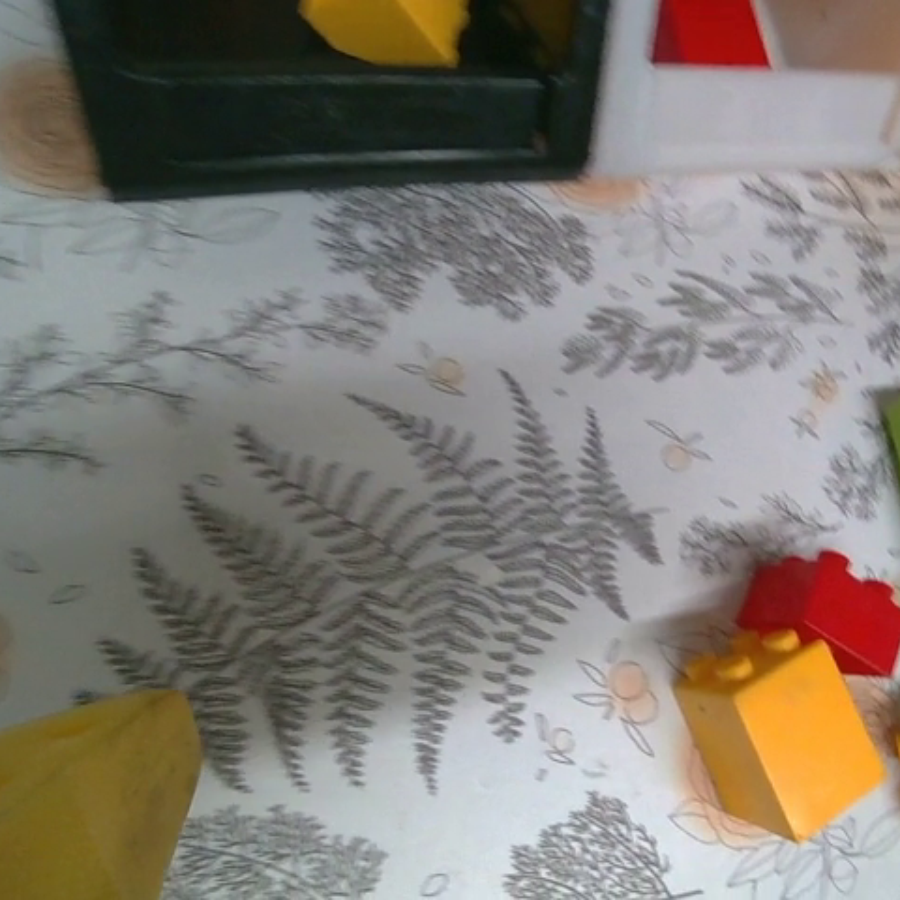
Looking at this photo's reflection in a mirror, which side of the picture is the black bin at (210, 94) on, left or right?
Right
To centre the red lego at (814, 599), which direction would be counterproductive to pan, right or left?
Left
